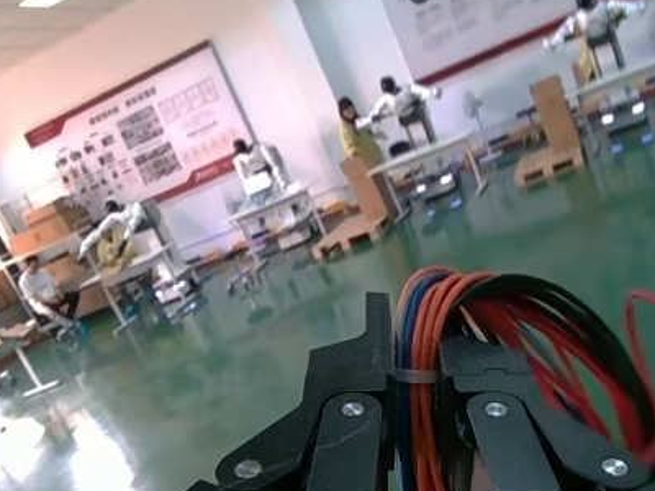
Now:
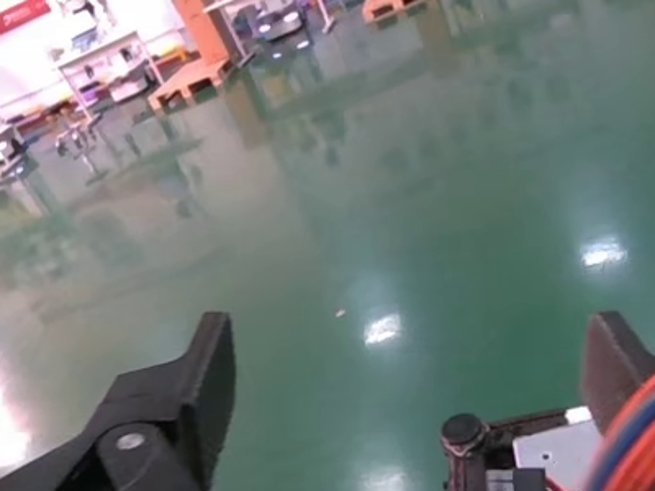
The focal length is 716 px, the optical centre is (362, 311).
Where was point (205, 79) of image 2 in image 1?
[364, 233]
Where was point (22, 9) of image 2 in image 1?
[211, 167]
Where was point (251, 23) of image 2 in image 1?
[409, 183]
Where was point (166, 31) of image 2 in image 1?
[331, 188]
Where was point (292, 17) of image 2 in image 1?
[447, 179]
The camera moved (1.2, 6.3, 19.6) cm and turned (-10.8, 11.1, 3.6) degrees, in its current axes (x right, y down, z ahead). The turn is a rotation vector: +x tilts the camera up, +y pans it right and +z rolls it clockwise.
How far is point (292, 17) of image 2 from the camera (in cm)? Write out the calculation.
In image 1: (447, 179)
Lens distortion: small
With the camera's turn undone = (447, 179) rotated by (10.8, -11.1, -3.6) degrees = (295, 32)
Shift in y = 32 - 17 = 15 px
Pixels from centre = 32 - 311 = -279 px
Depth = (focal length · move down - pixels from centre · move ahead) / shift = (716 · 6.3 - (-279) · 19.6) / 15 = (4510.8 - (-5468.4)) / 15 = 9979.2 / 15 = 665.3 cm
